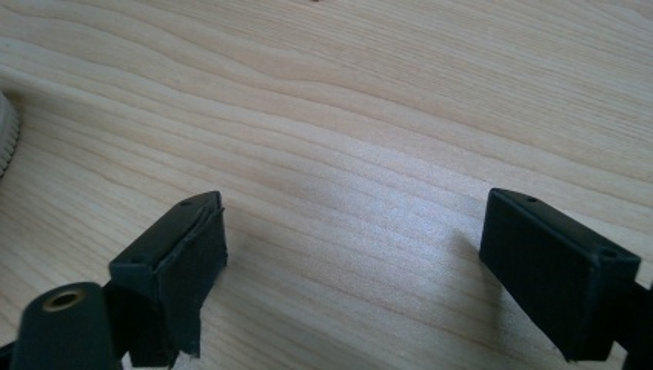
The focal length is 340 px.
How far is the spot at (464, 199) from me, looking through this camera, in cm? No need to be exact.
12 centimeters.
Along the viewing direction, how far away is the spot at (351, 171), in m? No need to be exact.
Its depth is about 0.12 meters.
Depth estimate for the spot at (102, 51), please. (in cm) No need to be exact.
Maybe 15 centimeters.
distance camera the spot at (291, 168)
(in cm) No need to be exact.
Approximately 12 centimeters.
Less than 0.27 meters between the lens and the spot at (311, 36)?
yes
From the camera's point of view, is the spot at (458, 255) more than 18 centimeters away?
no
